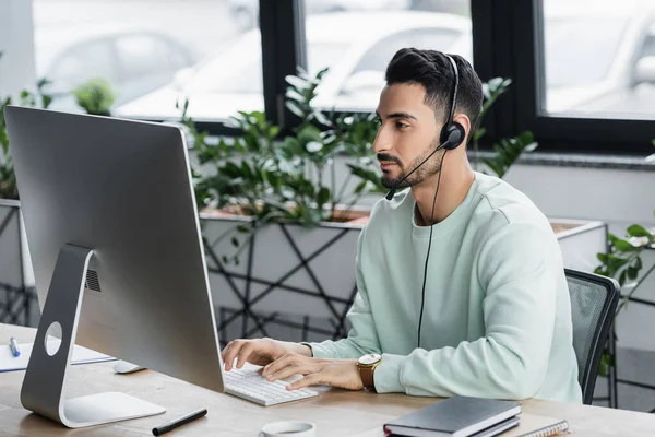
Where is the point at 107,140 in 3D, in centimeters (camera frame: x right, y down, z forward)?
(-32, -11, 258)

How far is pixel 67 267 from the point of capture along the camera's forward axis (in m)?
2.80

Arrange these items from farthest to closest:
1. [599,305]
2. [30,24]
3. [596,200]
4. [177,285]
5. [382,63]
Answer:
1. [30,24]
2. [382,63]
3. [596,200]
4. [599,305]
5. [177,285]

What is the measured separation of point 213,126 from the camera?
6844 millimetres

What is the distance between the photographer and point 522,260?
112 inches

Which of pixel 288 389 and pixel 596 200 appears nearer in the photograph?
pixel 288 389

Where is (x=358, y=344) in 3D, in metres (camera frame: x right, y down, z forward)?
(0.06, 0.24, 3.30)

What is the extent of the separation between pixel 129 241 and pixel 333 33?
378 centimetres

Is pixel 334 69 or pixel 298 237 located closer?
pixel 298 237

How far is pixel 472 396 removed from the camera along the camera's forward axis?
2.79 metres

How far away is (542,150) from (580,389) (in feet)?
8.43

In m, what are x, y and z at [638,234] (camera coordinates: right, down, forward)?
(0.77, 0.04, 4.38)

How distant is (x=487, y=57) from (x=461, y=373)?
9.71 ft

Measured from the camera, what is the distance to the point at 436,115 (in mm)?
3079

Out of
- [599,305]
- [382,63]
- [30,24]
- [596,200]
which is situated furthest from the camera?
[30,24]

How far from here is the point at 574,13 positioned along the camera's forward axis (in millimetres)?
5357

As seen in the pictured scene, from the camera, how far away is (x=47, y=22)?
7642 millimetres

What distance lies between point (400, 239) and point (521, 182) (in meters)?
2.15

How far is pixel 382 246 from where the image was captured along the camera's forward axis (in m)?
3.28

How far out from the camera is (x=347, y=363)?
9.61 feet

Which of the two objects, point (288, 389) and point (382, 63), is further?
point (382, 63)

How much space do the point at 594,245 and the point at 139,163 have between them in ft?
8.02

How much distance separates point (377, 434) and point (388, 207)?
91 centimetres
